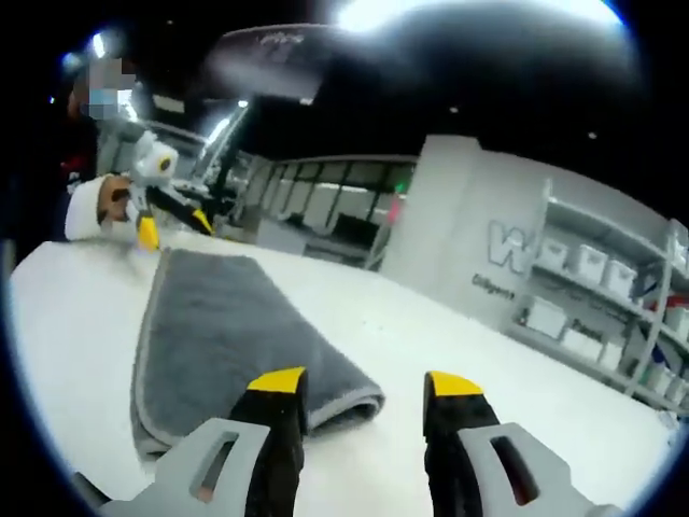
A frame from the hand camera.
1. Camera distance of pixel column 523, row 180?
2.02m
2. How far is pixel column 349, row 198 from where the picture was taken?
4.25m
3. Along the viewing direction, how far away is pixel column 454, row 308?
2.39m
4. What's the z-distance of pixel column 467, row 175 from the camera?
2.29m
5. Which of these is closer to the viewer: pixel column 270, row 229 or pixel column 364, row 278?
pixel column 364, row 278
